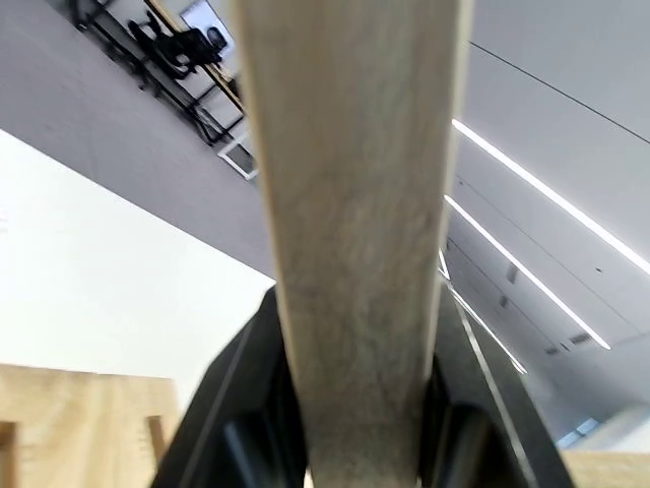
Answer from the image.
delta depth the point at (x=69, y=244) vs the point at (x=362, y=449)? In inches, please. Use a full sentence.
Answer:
Seen from the camera, the point at (x=69, y=244) lies further off than the point at (x=362, y=449) by about 11.1 inches.
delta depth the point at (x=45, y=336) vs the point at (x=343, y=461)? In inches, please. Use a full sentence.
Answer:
Seen from the camera, the point at (x=45, y=336) lies further off than the point at (x=343, y=461) by about 7.6 inches.
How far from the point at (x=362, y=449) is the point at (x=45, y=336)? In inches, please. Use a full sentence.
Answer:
Measured point to point, the point at (x=45, y=336) and the point at (x=362, y=449) are 12.5 inches apart.
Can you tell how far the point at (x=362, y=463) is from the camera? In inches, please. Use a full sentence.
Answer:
The camera is separated from the point at (x=362, y=463) by 2.5 inches.
